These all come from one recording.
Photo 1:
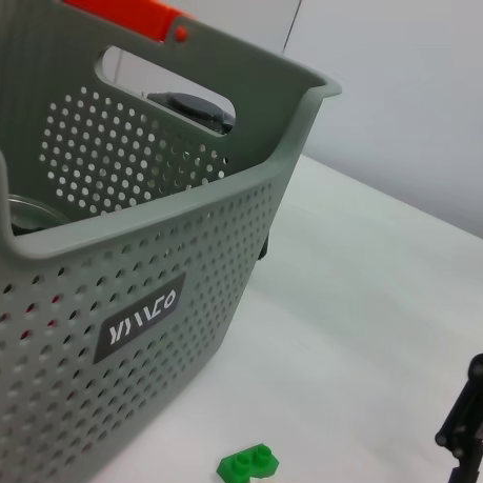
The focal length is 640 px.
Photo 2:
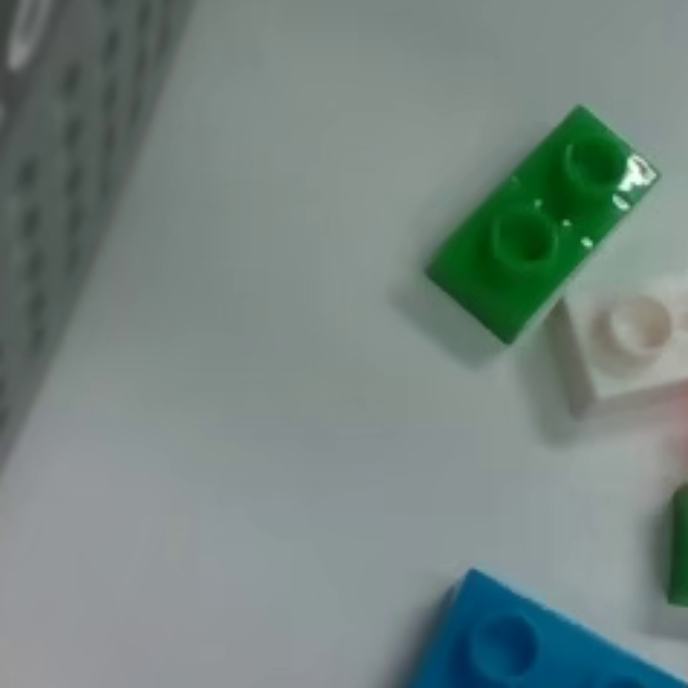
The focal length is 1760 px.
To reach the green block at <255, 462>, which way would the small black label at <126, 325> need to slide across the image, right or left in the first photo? Right.
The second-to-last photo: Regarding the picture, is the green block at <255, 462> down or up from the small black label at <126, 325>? Down.
